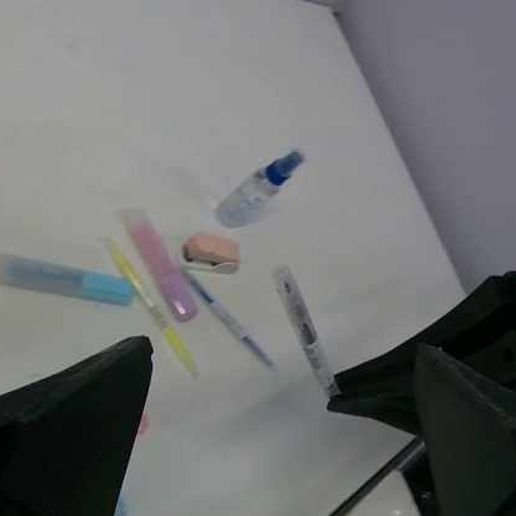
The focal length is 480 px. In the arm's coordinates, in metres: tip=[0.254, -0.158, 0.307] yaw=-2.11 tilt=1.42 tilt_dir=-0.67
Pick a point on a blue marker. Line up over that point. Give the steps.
Blue marker: at (215, 306)
Going straight down, the gripper lands at: (40, 465)
Gap right in the image ≈ 0.126 m
Gap up in the image ≈ 0.169 m
Image right, in the arm's axes = (cos(yaw), sin(yaw)) = (cos(-2.11), sin(-2.11)) = (-0.513, -0.858)
Image up, in the arm's axes = (-sin(yaw), cos(yaw)) = (0.858, -0.513)
Move = gap right × image right + gap up × image up = 0.126 × (-0.513, -0.858) + 0.169 × (0.858, -0.513) = (0.080, -0.195) m
Goal = tip + move = (0.254, -0.158) + (0.080, -0.195) = (0.334, -0.353) m
Length of the move = √(0.080² + (-0.195)²) = 0.211 m
Already lined up (within 0.02 m)? 0.211 ≥ 0.02, so no
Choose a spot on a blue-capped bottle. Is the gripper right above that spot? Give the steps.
Blue-capped bottle: at (240, 208)
Going straight down, the gripper lands at: (40, 465)
Gap right in the image ≈ 0.124 m
Gap up in the image ≈ 0.270 m
Image right, in the arm's axes = (cos(yaw), sin(yaw)) = (cos(-2.11), sin(-2.11)) = (-0.513, -0.858)
Image up, in the arm's axes = (-sin(yaw), cos(yaw)) = (0.858, -0.513)
Move = gap right × image right + gap up × image up = 0.124 × (-0.513, -0.858) + 0.270 × (0.858, -0.513) = (0.168, -0.245) m
Goal = tip + move = (0.254, -0.158) + (0.168, -0.245) = (0.422, -0.403) m
Length of the move = √(0.168² + (-0.245)²) = 0.297 m
Lined up (within 0.02 m)? 0.297 ≥ 0.02, so no
